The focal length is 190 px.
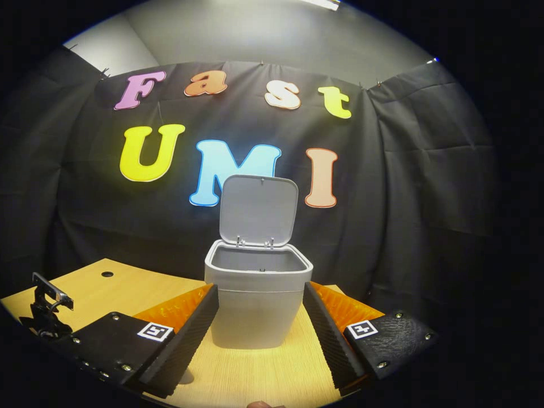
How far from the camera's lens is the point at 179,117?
25.55 inches

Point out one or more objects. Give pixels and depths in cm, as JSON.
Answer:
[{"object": "bin", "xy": [256, 301], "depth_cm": 27.6}]

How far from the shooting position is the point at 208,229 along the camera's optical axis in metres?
0.676

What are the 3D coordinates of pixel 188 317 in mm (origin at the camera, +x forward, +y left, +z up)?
(83, 51, -81)

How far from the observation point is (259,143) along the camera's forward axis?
0.723 metres

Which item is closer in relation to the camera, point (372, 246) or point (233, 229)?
point (233, 229)

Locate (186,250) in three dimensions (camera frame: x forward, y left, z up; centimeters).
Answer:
(65.5, 34.5, -21.5)

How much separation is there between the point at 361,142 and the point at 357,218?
1.489 feet

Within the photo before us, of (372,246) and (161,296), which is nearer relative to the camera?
(161,296)

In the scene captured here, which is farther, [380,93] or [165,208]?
[380,93]

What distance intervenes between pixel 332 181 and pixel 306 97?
1.718ft

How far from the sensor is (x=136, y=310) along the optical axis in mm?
307

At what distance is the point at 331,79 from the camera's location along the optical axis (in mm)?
841

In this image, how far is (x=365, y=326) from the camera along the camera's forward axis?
0.064 m

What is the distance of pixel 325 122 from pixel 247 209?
27.02 inches

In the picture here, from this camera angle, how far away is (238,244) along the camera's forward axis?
1.462 feet

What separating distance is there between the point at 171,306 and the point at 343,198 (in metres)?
0.830

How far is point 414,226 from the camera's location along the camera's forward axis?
0.647 metres
